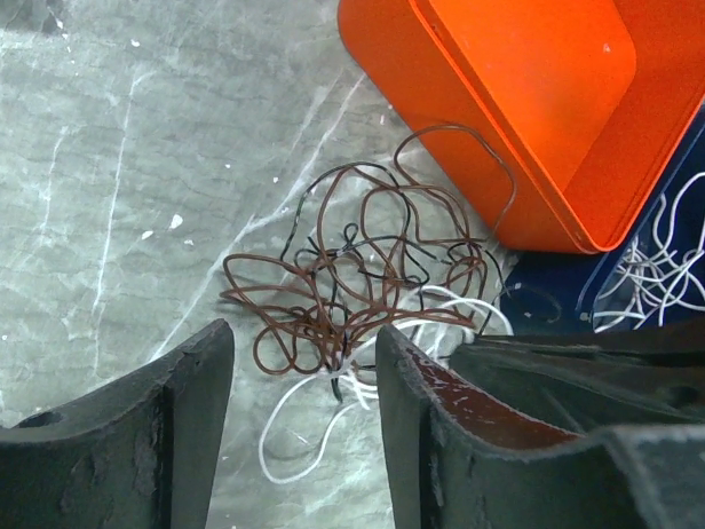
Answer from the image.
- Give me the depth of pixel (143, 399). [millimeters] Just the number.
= 83
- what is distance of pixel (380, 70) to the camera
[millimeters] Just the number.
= 239
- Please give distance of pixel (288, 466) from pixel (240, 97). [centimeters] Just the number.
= 17.6
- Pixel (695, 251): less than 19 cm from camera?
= No.
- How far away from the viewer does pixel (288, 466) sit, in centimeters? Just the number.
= 24.2
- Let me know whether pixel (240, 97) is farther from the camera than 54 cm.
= No.
